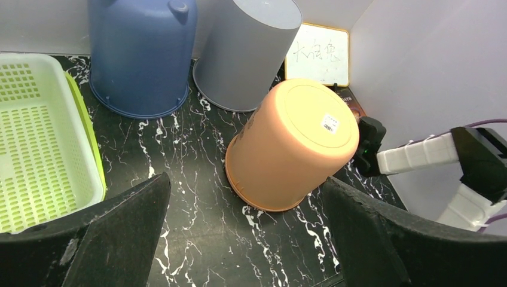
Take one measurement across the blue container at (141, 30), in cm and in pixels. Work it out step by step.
Physical size: about 20.8 cm
Opposite edges: (91, 59), (191, 59)
Size in the image = 191 - 91 = 100 px
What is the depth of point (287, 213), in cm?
64.9
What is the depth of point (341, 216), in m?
0.118
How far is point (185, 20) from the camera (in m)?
0.487
